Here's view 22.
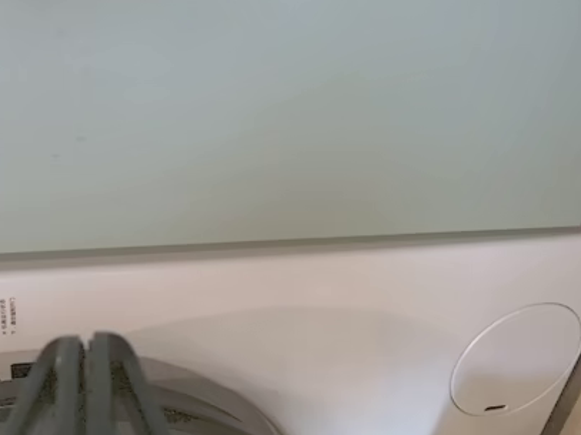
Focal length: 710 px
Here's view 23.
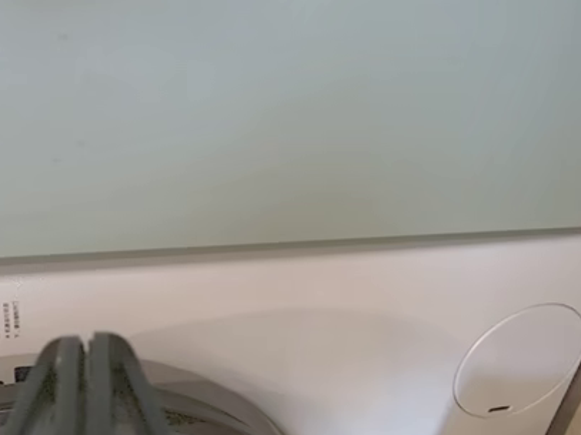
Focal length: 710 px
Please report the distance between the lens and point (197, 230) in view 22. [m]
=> Approximately 0.435 m.
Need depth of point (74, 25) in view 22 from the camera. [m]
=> Approximately 0.353 m.
